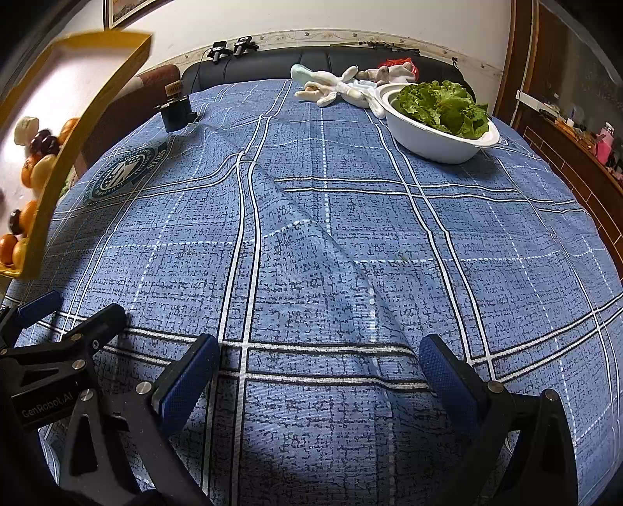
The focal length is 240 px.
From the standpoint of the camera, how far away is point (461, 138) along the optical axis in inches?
6.68

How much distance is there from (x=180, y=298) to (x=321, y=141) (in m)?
0.201

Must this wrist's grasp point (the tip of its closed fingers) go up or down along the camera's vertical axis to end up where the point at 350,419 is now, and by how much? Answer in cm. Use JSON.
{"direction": "down", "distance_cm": 3.3}

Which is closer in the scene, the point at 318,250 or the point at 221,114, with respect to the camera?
the point at 318,250

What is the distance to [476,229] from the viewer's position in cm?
16.5

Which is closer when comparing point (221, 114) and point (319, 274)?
point (319, 274)

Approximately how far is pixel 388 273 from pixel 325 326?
0.051 meters

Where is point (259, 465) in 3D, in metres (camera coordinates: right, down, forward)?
(-0.026, 0.090, 0.079)

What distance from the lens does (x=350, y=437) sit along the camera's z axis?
0.088 m

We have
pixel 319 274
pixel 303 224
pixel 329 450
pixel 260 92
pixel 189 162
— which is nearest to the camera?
pixel 329 450

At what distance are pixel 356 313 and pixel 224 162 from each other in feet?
0.636

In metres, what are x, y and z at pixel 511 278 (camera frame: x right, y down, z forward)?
(0.149, 0.008, 0.139)

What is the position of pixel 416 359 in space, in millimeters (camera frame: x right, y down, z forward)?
(51, 47, 109)

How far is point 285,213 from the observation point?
166 millimetres

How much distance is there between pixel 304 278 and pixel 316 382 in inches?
2.31

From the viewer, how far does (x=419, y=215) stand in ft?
0.559

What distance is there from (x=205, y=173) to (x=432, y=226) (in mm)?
214

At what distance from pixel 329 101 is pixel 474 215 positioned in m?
0.288

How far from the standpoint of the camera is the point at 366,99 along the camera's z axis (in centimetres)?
29.3

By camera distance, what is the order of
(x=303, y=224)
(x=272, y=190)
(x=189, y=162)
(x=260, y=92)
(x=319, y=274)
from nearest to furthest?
1. (x=319, y=274)
2. (x=303, y=224)
3. (x=272, y=190)
4. (x=189, y=162)
5. (x=260, y=92)

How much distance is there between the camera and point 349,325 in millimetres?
120

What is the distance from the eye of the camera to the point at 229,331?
11.9 cm

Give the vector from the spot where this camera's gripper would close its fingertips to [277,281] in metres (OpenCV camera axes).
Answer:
(-0.024, -0.028, 0.007)

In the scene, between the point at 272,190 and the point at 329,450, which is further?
the point at 272,190

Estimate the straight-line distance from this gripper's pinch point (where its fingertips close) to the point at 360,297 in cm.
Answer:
3.0

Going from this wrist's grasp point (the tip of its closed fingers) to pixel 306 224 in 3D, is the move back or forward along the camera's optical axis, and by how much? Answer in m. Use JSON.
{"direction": "forward", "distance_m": 0.030}

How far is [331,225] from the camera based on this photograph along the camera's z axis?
0.532 feet
